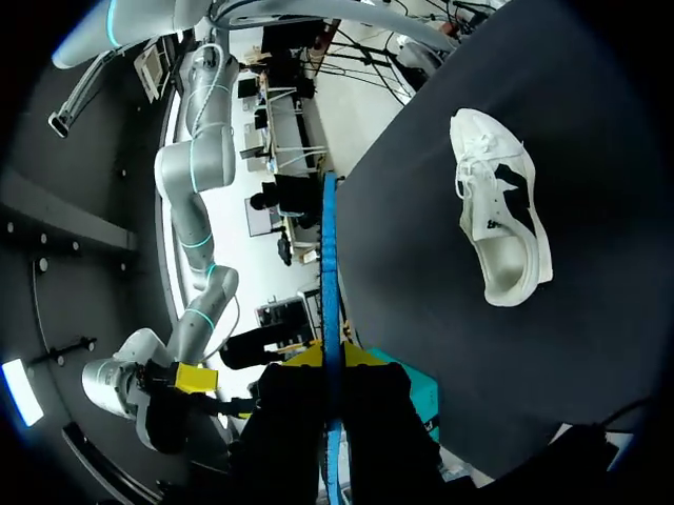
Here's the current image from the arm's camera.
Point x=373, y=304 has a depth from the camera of 32.0 in.
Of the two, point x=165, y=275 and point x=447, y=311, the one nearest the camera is point x=447, y=311.
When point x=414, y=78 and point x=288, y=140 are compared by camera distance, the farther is point x=288, y=140.
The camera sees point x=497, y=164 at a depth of 8.1 in.
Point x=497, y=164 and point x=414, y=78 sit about 33.4 in from each other.
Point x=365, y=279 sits 32.8 in from the camera.
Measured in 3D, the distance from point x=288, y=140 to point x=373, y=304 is 141.9 in.
